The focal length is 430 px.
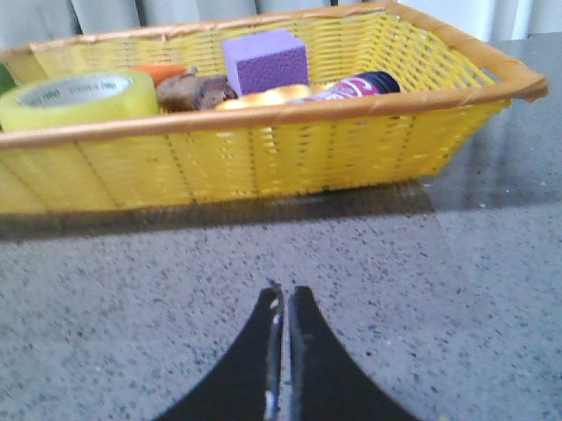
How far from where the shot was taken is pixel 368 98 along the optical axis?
7.86 inches

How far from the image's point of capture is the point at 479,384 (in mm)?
161

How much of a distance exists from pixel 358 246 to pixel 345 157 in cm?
4.9

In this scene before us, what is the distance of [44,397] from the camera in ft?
0.559

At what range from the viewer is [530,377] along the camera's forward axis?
0.530 ft

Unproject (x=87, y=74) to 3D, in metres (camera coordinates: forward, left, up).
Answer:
(0.369, 0.167, 0.108)

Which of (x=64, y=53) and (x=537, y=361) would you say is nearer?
(x=537, y=361)

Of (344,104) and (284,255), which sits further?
(284,255)

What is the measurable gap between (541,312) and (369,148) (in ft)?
0.356

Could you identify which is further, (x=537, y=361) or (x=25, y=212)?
(x=25, y=212)

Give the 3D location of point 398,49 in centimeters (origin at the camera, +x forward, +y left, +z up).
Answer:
(37.6, -9.9, 13.2)

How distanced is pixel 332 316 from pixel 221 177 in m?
0.100

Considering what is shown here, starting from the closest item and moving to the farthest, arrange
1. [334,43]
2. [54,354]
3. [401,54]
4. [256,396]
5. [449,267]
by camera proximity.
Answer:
[256,396] → [54,354] → [449,267] → [401,54] → [334,43]

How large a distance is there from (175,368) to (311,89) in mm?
212

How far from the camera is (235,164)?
234mm

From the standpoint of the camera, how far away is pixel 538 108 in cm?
37.9

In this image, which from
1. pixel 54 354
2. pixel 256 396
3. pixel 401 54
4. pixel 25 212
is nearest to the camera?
pixel 256 396

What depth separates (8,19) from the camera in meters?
0.562

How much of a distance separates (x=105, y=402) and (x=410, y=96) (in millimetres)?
181

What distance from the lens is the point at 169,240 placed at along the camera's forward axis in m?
0.252

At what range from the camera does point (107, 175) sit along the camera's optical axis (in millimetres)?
238

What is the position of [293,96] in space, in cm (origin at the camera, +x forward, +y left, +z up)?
(30.3, -0.7, 7.4)
